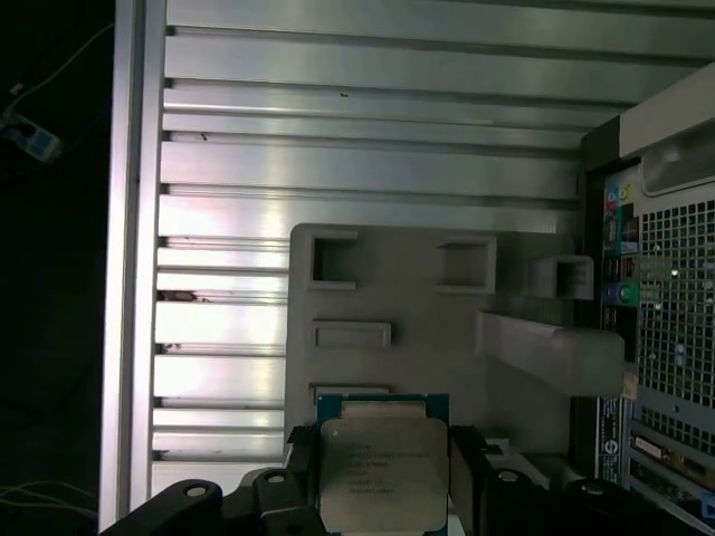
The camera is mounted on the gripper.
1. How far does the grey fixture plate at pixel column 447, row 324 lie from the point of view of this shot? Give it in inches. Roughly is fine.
13
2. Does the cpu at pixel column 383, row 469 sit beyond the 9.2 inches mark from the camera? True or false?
False
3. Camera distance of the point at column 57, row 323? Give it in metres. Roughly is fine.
1.12
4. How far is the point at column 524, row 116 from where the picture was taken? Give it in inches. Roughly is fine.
13
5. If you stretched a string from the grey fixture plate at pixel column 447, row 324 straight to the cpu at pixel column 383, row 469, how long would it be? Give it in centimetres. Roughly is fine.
20
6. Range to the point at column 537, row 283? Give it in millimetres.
315
